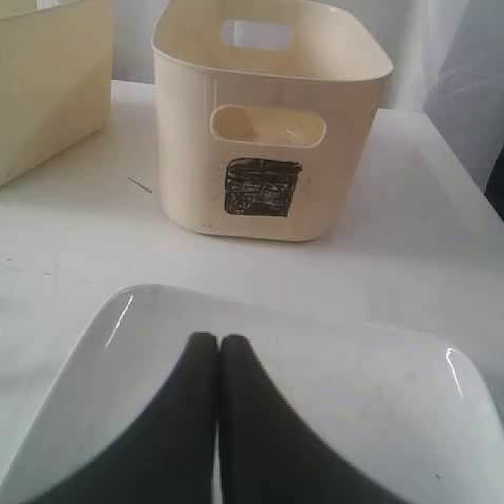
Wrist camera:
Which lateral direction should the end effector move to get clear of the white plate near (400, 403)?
left
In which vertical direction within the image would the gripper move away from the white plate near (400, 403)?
up
